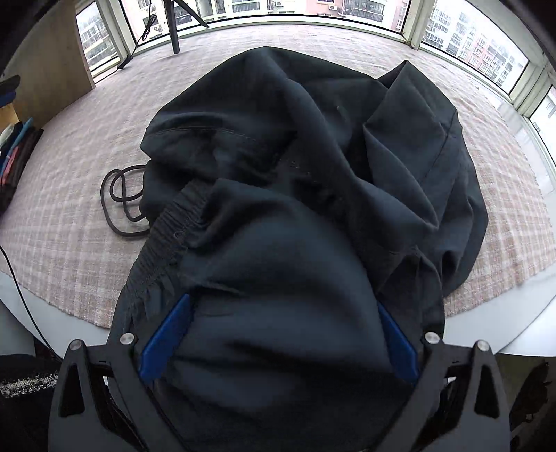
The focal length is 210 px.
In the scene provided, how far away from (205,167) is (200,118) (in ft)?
0.114

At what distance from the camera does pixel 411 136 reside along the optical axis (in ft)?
0.385

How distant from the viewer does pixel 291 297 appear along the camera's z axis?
0.270 feet

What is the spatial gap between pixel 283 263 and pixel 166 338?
0.180ft

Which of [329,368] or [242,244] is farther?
[242,244]

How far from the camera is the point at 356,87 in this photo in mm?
124

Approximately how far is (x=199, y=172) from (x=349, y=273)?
0.093 m

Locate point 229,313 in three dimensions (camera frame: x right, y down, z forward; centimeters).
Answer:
(-2.0, 3.3, 8.3)

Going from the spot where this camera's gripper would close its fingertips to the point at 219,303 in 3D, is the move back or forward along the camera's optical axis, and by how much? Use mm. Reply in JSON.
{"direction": "back", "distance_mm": 41}

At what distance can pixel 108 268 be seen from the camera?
0.150 metres

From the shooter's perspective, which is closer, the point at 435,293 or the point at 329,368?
the point at 329,368

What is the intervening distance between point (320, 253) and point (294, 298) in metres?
0.020

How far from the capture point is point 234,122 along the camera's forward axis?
112 mm

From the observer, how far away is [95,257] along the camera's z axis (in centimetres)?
15.5

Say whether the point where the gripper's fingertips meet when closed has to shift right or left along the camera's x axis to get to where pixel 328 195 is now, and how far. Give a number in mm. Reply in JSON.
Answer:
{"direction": "right", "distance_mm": 24}

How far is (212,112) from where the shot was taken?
11.5cm

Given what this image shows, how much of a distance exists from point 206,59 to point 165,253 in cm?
37.5

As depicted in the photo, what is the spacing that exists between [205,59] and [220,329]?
417mm

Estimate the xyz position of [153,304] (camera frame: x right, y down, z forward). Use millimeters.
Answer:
(-62, 35, 90)

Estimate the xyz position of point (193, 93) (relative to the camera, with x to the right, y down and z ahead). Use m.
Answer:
(-0.059, -0.097, 0.117)

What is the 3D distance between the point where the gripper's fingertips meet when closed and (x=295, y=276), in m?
0.052

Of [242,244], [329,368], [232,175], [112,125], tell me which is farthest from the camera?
[112,125]

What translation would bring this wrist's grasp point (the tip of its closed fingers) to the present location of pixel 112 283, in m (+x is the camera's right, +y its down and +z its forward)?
(-0.149, 0.009, 0.016)

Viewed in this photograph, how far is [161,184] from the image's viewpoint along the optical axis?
123 millimetres

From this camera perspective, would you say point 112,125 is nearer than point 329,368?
No

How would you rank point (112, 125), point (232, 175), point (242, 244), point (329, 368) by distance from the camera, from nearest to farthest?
point (329, 368) < point (242, 244) < point (232, 175) < point (112, 125)

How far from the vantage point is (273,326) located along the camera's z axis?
7.6 cm
